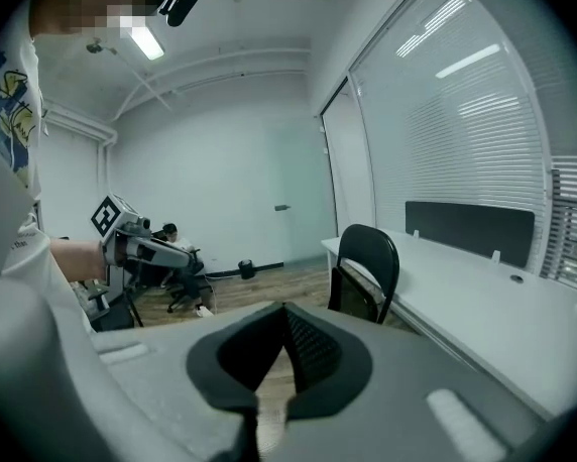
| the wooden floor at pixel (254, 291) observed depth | 6.4 feet. |
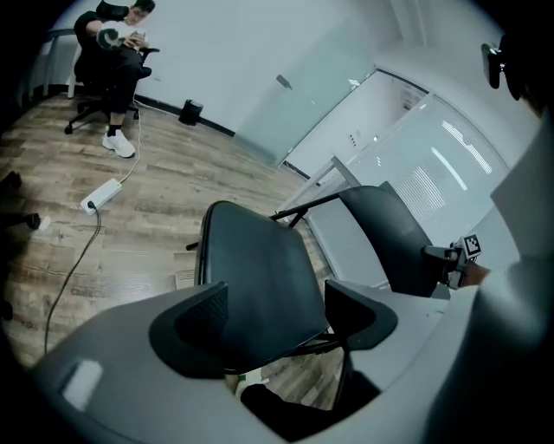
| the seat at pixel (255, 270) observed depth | 1.0 feet. |
